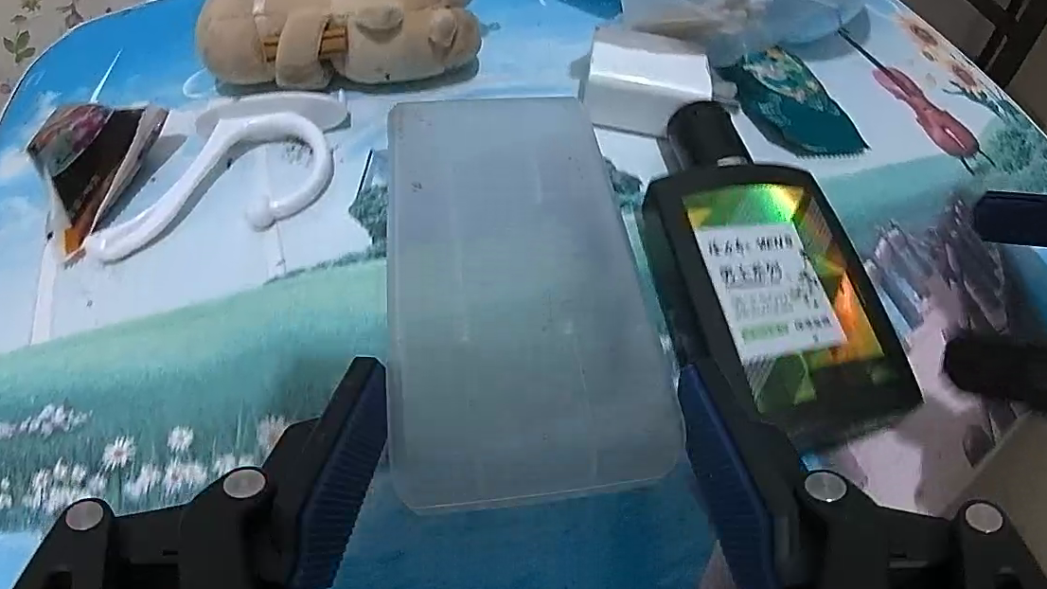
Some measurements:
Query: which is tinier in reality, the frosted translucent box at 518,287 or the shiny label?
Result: the shiny label
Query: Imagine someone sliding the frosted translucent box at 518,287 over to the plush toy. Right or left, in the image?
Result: left
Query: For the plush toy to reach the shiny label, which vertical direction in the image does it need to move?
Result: down
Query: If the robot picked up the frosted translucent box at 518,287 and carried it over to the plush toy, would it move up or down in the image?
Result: up
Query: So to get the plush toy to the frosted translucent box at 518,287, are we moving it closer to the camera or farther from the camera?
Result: closer
